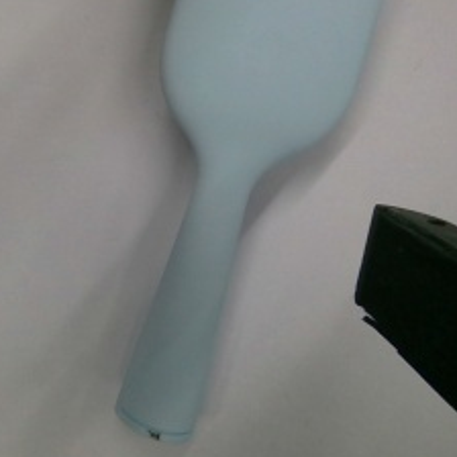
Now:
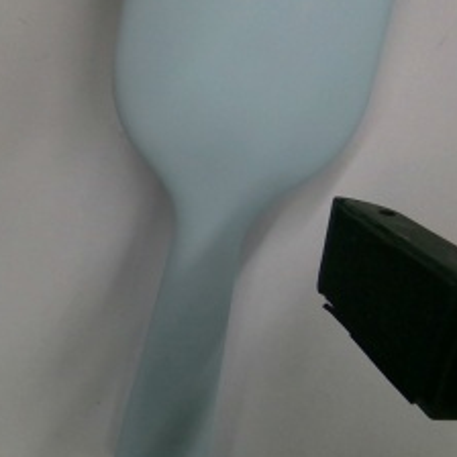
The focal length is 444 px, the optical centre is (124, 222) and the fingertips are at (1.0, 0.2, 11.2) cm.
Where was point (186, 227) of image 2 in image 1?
[206, 180]
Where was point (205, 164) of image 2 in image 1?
[226, 129]
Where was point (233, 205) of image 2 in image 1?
[245, 164]
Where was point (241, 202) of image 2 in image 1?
[252, 163]
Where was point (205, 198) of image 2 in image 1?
[223, 157]
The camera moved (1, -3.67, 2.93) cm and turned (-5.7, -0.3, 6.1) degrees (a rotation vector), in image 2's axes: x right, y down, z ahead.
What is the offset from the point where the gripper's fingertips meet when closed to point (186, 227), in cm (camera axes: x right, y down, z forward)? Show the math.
Same point in image 1: (206, 180)
Lens distortion: small
Without the rotation = (206, 180) rotated by (5.7, 0.3, -6.1) degrees = (202, 126)
Parallax in y = 126 - 227 = -101 px
Pixels from centre = 126 - 222 = -96 px
Depth = (focal length · move down - pixels from centre · move ahead) / parallax = (444 · (-3.67) - (-96) · 2.93) / (-101) = (-1629.48 - (-281.28)) / (-101) = -1348.2 / (-101) = 13.3 cm
Right of the camera = (x - centre x) · depth / focal length = (186 - 124) · 13.3 / 444 = 1.9 cm
Down from the camera = (y - centre y) · depth / focal length = (227 - 222) · 13.3 / 444 = 0.1 cm
From the fingertips = (right, down, depth) - fingertips = (1.9, 0.1, 13.3) - (1.0, 0.2, 11.2) = (0.9, -0.1, 2.1) cm
Between the fingers? no
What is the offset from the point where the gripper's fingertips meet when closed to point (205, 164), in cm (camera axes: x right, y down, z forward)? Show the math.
Same point in image 1: (226, 129)
Lens distortion: small
Without the rotation = (226, 129) rotated by (5.7, 0.3, -6.1) degrees = (218, 71)
Parallax in y = 71 - 164 = -93 px
Pixels from centre = 71 - 222 = -151 px
Depth = (focal length · move down - pixels from centre · move ahead) / parallax = (444 · (-3.67) - (-151) · 2.93) / (-93) = (-1629.48 - (-442.43)) / (-93) = -1187.05 / (-93) = 12.8 cm
Right of the camera = (x - centre x) · depth / focal length = (205 - 124) · 12.8 / 444 = 2.3 cm
Down from the camera = (y - centre y) · depth / focal length = (164 - 222) · 12.8 / 444 = -1.7 cm
From the fingertips = (right, down, depth) - fingertips = (2.3, -1.7, 12.8) - (1.0, 0.2, 11.2) = (1.3, -1.9, 1.6) cm
Between the fingers? no
